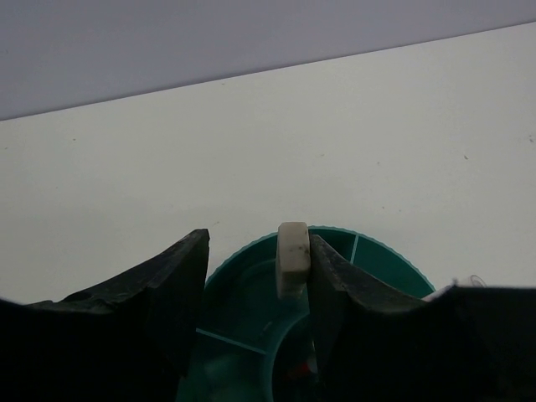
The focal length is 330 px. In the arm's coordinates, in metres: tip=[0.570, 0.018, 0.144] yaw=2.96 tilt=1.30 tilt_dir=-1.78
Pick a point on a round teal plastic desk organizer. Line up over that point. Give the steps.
Round teal plastic desk organizer: pixel (239, 322)
Going straight down, the gripper lands at: (251, 259)
Error right in the picture: about -0.005 m
Error up in the picture: about -0.031 m
Picture right, in the arm's axes = (cos(yaw), sin(yaw)) = (cos(2.96), sin(2.96)) = (-0.984, 0.181)
Picture up, in the arm's axes = (-sin(yaw), cos(yaw)) = (-0.181, -0.984)
Move = error right * picture right + error up * picture up = -0.005 * (-0.984, 0.181) + (-0.031) * (-0.181, -0.984) = (0.011, 0.030) m
New position = tip + move = (0.570, 0.018) + (0.011, 0.030) = (0.581, 0.048) m
Distance to move = sqrt(0.011^2 + 0.030^2) = 0.032 m
Lined up before moving (within 0.02 m)? 0.032 >= 0.02, so no
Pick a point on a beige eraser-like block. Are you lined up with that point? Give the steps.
Beige eraser-like block: pixel (292, 259)
Going straight down, the gripper lands at: (251, 259)
Error right in the picture: about 0.014 m
Error up in the picture: about -0.014 m
Picture right, in the arm's axes = (cos(yaw), sin(yaw)) = (cos(2.96), sin(2.96)) = (-0.984, 0.181)
Picture up, in the arm's axes = (-sin(yaw), cos(yaw)) = (-0.181, -0.984)
Move = error right * picture right + error up * picture up = 0.014 * (-0.984, 0.181) + (-0.014) * (-0.181, -0.984) = (-0.011, 0.016) m
New position = tip + move = (0.570, 0.018) + (-0.011, 0.016) = (0.559, 0.034) m
Distance to move = sqrt((-0.011)^2 + 0.016^2) = 0.019 m
Lined up (within 0.02 m)? 0.019 < 0.02, so yes
